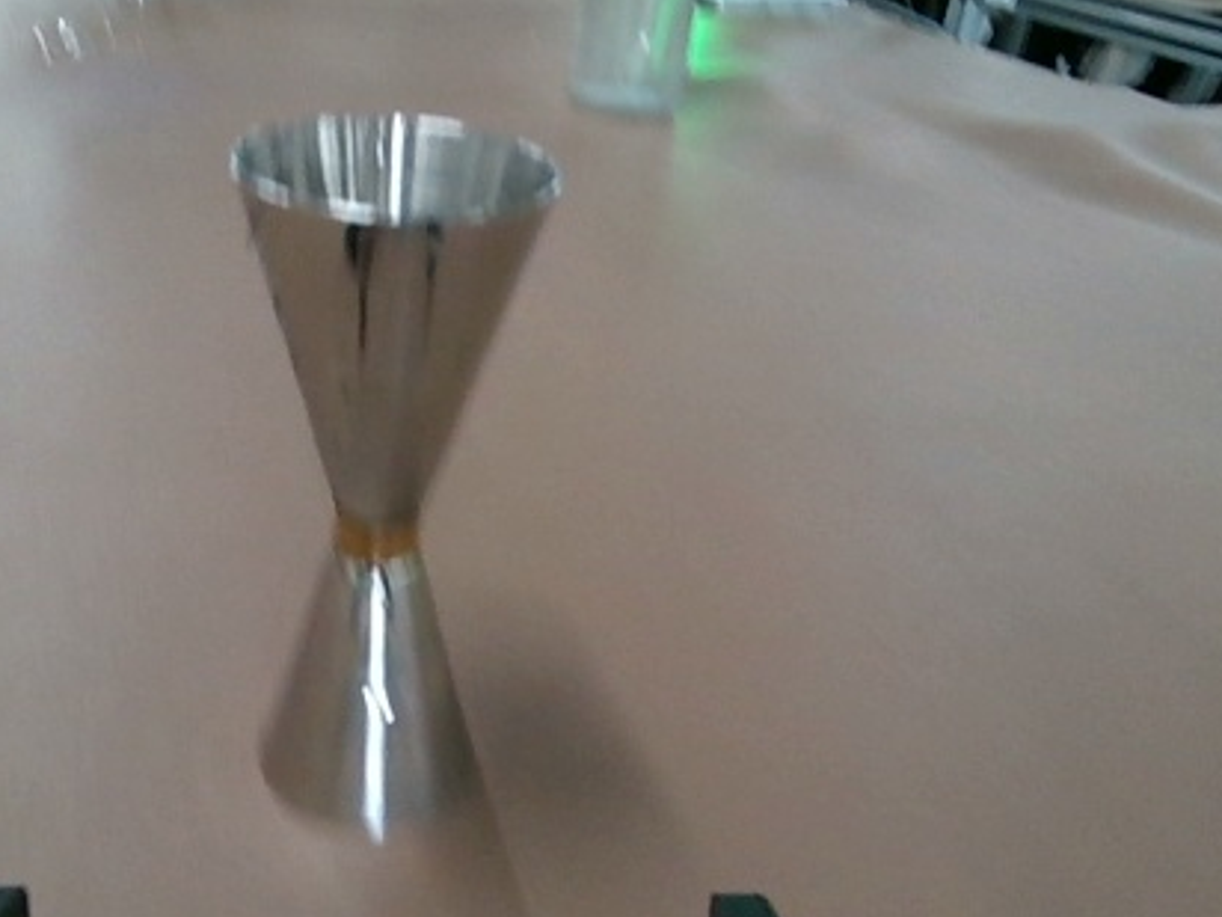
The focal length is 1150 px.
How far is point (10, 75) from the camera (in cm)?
67.4
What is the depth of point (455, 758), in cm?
22.3
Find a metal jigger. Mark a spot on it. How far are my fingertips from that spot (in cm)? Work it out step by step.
Where the fingertips would meet: at (374, 913), depth: about 16.4 cm
Metal jigger: at (392, 221), depth: about 15.6 cm
Ahead = object depth - fingertip depth = 15.6 - 16.4 = -0.8 cm
Right of the fingertips: about 0.3 cm
Down from the fingertips: about -9.7 cm
Total distance = sqrt(ahead^2 + right^2 + down^2) = sqrt((-0.8)^2 + 0.3^2 + (-9.7)^2) = 9.7 cm
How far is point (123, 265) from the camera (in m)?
0.429
